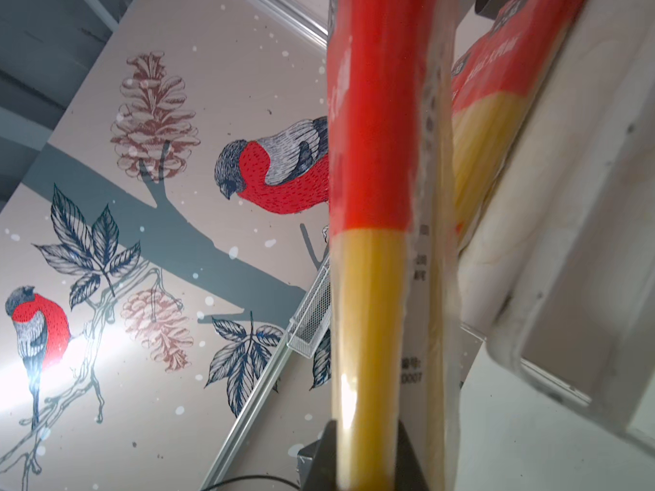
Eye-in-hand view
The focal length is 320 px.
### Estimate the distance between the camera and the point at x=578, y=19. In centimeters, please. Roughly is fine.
17 cm

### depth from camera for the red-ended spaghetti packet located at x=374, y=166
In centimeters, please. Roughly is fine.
6 cm

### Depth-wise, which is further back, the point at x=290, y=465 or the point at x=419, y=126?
the point at x=290, y=465

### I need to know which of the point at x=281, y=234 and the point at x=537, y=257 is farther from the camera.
the point at x=281, y=234

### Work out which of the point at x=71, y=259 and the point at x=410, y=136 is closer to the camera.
the point at x=410, y=136

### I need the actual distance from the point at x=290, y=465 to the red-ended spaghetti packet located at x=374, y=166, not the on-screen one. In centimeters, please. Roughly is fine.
78 cm

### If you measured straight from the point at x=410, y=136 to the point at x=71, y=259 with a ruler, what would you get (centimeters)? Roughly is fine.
80 cm

